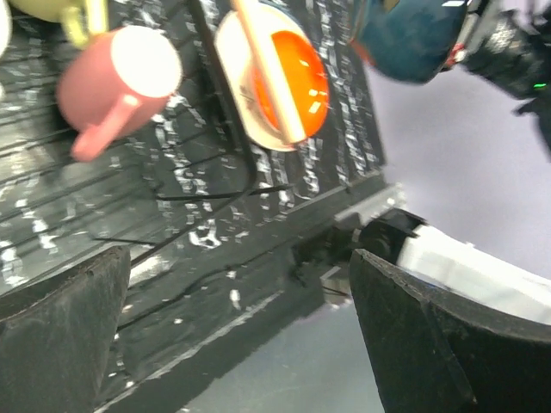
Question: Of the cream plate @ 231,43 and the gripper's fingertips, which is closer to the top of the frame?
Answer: the cream plate @ 231,43

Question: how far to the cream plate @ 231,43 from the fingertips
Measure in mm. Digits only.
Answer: 413

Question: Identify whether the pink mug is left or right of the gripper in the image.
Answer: left

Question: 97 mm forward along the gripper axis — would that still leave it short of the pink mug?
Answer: yes

